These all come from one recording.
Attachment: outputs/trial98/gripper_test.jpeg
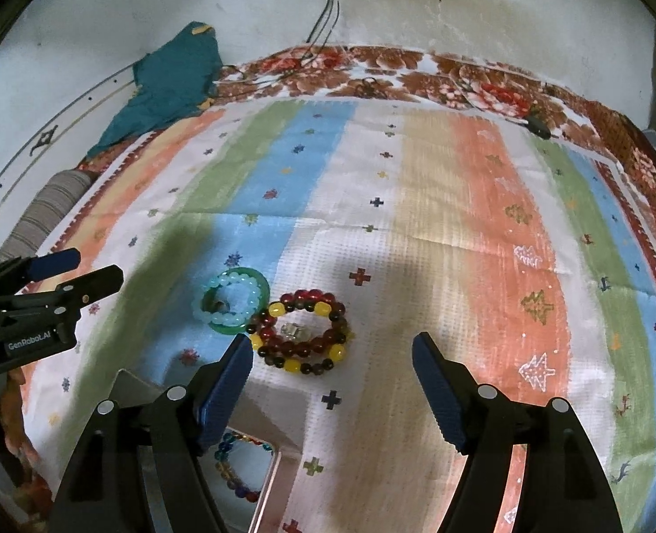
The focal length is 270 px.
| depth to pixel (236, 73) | 72.9 centimeters |
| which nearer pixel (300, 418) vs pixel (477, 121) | Pixel (300, 418) |
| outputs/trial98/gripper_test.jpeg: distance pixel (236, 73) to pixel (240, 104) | 29.1 centimeters |
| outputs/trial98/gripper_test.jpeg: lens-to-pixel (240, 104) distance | 59.9 centimeters |
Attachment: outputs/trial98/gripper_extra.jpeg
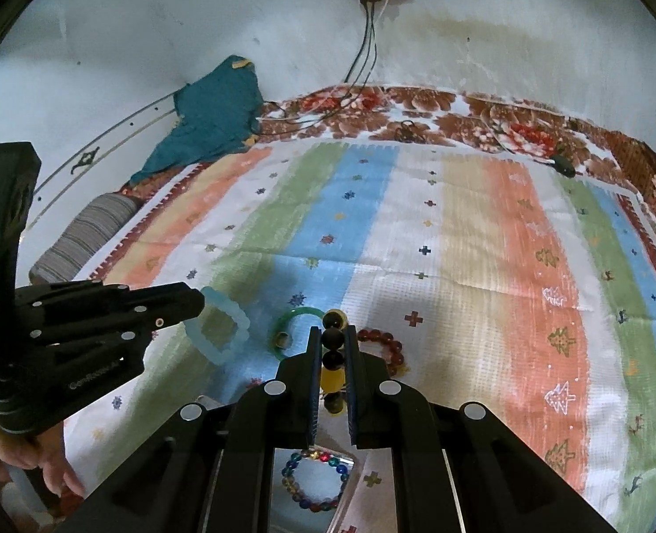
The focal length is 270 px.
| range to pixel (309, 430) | 6.7 centimeters |
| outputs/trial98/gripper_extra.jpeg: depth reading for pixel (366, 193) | 46.8 centimeters |
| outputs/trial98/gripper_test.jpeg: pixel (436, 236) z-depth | 27.6 centimeters |
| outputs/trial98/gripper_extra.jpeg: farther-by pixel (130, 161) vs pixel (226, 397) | 56.3 centimeters |
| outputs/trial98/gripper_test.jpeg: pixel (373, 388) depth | 19.7 centimeters |
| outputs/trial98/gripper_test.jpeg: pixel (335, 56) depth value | 67.9 centimeters |
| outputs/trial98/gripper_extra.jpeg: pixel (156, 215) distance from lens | 57.9 centimeters |
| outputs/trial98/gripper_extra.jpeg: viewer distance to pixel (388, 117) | 70.4 centimeters |
